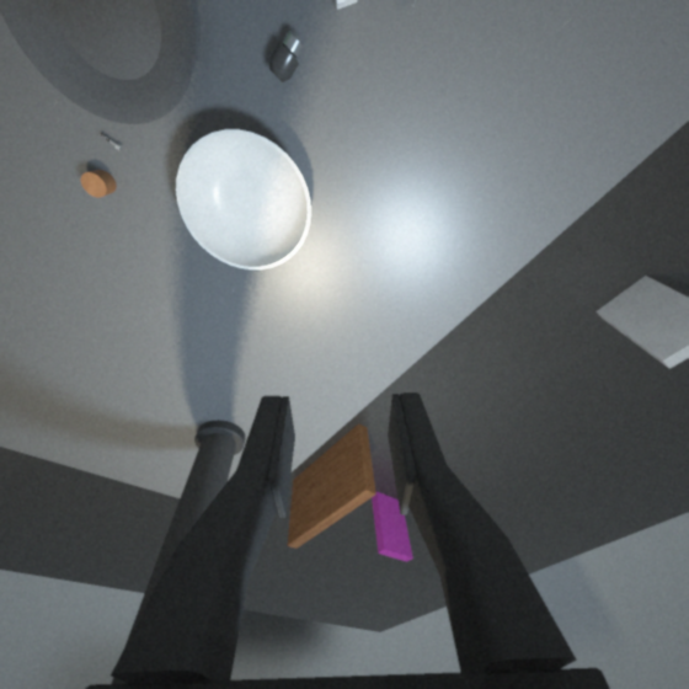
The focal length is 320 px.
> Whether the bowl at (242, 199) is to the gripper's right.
No.
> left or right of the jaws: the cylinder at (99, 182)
Left.
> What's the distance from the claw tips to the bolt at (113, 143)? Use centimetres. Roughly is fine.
About 40cm.
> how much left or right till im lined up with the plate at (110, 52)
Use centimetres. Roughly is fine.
Left: 21cm.
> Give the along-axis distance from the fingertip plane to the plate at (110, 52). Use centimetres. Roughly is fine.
About 32cm.
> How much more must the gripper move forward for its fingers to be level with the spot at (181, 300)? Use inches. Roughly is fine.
About 13in.
